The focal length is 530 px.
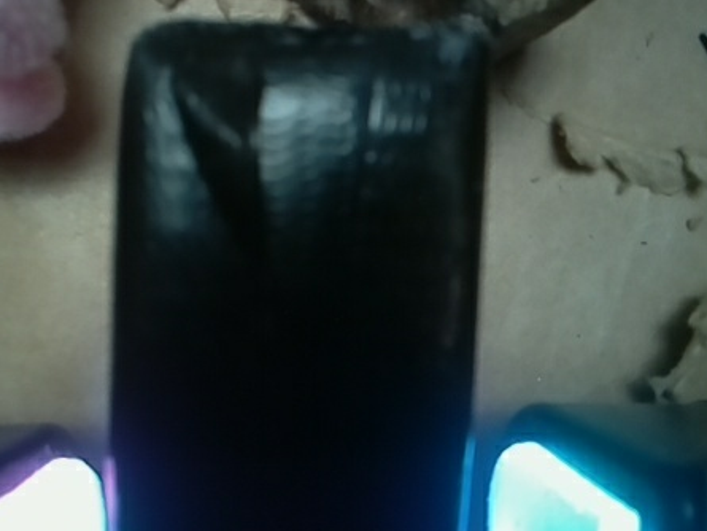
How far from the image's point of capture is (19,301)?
61 millimetres

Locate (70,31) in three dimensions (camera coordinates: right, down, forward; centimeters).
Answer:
(-3.7, -3.1, 6.3)

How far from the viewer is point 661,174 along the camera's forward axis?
76 millimetres

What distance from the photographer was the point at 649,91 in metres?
0.077

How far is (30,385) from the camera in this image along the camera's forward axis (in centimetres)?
6.1

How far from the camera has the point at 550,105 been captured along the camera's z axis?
0.075 metres

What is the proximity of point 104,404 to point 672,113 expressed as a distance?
0.287 ft

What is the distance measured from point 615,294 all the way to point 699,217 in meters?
0.017

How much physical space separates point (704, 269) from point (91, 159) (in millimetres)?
85

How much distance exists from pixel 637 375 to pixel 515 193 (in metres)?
0.030

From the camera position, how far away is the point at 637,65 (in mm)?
77

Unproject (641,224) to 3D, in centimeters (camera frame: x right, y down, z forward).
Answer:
(3.9, -0.6, 7.6)

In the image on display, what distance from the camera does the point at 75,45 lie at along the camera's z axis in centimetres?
6.3

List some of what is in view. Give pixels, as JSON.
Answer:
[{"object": "black box", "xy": [296, 331]}]

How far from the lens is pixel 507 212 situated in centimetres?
7.4
